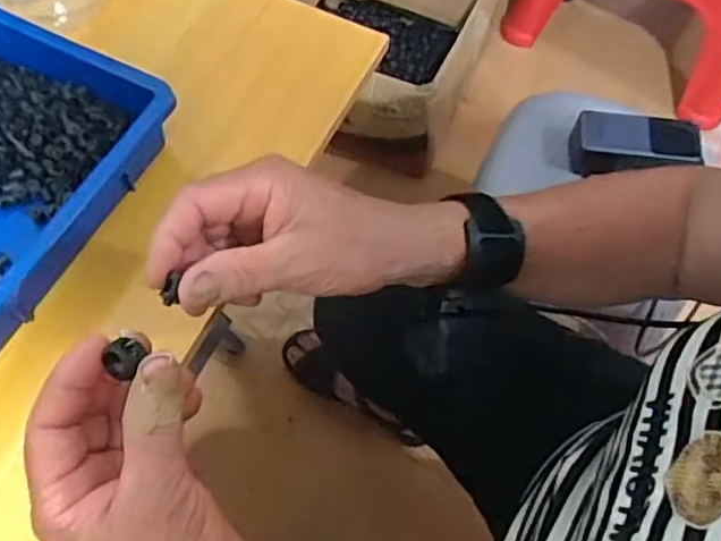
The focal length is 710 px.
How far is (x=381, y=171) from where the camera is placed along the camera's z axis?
3.786 ft

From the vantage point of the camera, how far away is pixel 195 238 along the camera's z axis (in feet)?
1.055

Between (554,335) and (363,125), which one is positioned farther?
(363,125)

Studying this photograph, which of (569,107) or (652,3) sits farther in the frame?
(652,3)

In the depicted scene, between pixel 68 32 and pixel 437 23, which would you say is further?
pixel 437 23

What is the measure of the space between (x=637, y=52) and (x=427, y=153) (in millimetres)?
478

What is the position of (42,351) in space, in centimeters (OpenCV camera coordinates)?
(-24.6, 6.2, 55.0)

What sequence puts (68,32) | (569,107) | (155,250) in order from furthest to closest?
(569,107) → (68,32) → (155,250)

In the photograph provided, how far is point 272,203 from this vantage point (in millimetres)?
323

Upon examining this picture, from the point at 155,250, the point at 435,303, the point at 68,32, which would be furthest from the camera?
the point at 68,32

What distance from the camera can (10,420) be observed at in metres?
0.526

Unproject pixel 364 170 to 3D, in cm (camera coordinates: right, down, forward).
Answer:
(0.6, -16.2, 115.1)

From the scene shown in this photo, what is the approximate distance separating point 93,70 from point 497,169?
45.5 cm

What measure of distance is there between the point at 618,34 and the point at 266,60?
907 mm

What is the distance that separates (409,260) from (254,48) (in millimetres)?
379

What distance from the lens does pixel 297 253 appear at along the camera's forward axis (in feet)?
1.048

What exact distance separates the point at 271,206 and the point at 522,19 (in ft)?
3.705

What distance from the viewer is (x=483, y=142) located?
1.251 meters

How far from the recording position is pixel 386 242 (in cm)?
34.0

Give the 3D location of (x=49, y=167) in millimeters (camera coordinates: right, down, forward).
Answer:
(-226, -75, 516)

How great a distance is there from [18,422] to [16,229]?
144mm

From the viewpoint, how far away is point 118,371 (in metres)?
0.294

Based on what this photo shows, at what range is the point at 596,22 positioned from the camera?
4.329 ft
